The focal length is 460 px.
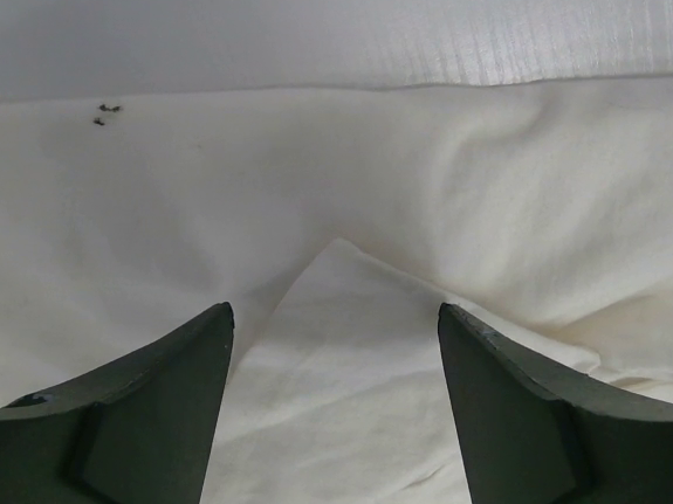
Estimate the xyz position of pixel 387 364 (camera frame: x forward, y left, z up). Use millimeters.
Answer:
(181, -20, -45)

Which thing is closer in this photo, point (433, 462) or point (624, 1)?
point (624, 1)

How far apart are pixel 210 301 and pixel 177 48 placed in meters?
0.084

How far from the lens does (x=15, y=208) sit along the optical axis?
15.1cm

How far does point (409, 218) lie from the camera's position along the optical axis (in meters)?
0.158

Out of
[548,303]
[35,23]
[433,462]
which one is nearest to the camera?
[35,23]

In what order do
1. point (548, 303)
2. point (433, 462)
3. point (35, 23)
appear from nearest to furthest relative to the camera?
1. point (35, 23)
2. point (548, 303)
3. point (433, 462)

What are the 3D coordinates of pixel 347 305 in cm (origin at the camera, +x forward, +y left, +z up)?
(17.0, -0.4, -2.0)

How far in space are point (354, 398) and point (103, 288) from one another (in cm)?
10.5

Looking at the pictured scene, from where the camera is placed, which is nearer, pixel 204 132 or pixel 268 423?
pixel 204 132

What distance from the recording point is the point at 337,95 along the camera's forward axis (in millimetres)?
141

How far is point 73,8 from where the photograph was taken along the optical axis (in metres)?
0.129

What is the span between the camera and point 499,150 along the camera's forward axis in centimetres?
15.0

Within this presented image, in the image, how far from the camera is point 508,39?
13.7 cm

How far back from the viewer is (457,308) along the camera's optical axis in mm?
139

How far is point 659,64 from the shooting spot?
14.2 cm

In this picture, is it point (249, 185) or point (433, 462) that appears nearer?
point (249, 185)

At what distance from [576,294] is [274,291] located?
114 millimetres

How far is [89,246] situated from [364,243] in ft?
0.310

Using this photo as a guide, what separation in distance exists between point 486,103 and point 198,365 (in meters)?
0.115

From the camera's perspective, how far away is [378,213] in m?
0.157

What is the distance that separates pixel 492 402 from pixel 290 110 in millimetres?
100

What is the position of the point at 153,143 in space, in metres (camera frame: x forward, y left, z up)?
(0.145, 0.057, 0.034)
